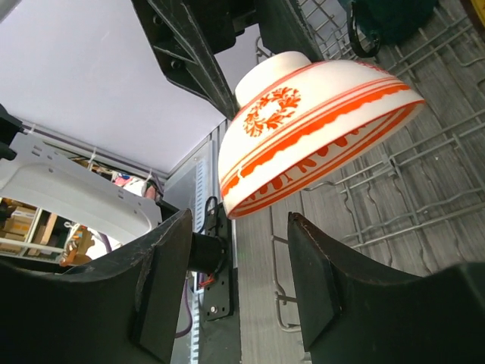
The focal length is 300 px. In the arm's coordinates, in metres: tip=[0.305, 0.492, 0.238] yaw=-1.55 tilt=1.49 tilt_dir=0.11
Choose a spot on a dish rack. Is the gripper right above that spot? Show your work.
Dish rack: pixel (405, 204)
Spot straight below the gripper: (411, 288)
Offset right in the image ≈ 0.018 m (measured parallel to the ground, though from here the point appears left of the landing spot)
Offset up in the image ≈ 0.080 m
Image right, in the arm's axes = (cos(yaw), sin(yaw)) = (cos(-1.55), sin(-1.55)) = (0.021, -1.000)
Image up, in the arm's axes = (-sin(yaw), cos(yaw)) = (1.000, 0.021)
Move = offset right × image right + offset up × image up = 0.018 × (0.021, -1.000) + 0.080 × (1.000, 0.021) = (0.080, -0.016) m
New position = tip + move = (0.305, 0.492) + (0.080, -0.016) = (0.385, 0.476) m
Length of the move = √(0.080² + (-0.016)²) = 0.082 m
Lined up (within 0.02 m)? 0.082 ≥ 0.02, so no
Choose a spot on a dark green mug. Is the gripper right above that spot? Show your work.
Dark green mug: pixel (388, 22)
Spot straight below the gripper: (411, 288)
Offset right in the image ≈ 0.077 m (measured parallel to the ground, though from here the point appears left of the landing spot)
Offset up in the image ≈ 0.280 m
Image right, in the arm's axes = (cos(yaw), sin(yaw)) = (cos(-1.55), sin(-1.55)) = (0.021, -1.000)
Image up, in the arm's axes = (-sin(yaw), cos(yaw)) = (1.000, 0.021)
Move = offset right × image right + offset up × image up = 0.077 × (0.021, -1.000) + 0.280 × (1.000, 0.021) = (0.282, -0.071) m
New position = tip + move = (0.305, 0.492) + (0.282, -0.071) = (0.587, 0.421) m
Length of the move = √(0.282² + (-0.071)²) = 0.291 m
Lined up (within 0.02 m)? 0.291 ≥ 0.02, so no
